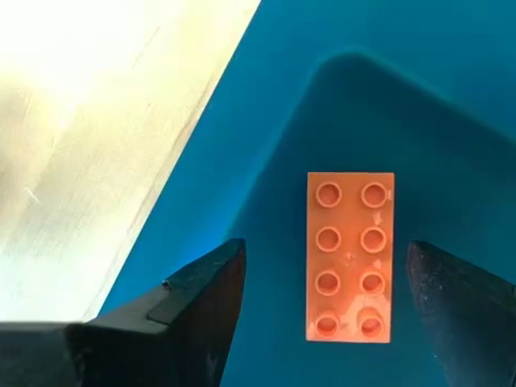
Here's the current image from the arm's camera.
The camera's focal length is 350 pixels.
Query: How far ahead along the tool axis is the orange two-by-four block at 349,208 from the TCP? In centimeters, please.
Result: Estimated 1.3cm.
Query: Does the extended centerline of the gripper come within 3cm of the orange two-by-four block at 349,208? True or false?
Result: true
